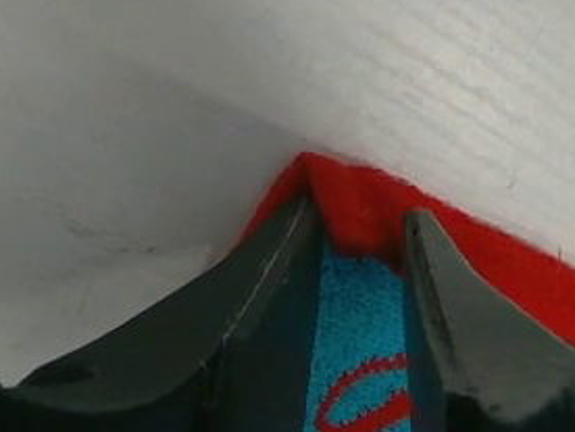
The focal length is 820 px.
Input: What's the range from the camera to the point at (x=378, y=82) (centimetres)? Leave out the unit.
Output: 15.1
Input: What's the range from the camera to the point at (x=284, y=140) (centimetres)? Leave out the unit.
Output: 14.9
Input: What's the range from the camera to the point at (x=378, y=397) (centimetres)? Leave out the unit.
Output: 18.1
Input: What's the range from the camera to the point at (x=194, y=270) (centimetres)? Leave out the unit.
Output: 15.4
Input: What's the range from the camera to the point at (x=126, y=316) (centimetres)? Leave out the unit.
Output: 15.3
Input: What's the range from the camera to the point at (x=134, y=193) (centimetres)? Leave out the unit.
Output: 14.3
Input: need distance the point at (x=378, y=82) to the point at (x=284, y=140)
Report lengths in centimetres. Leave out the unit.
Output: 2.1
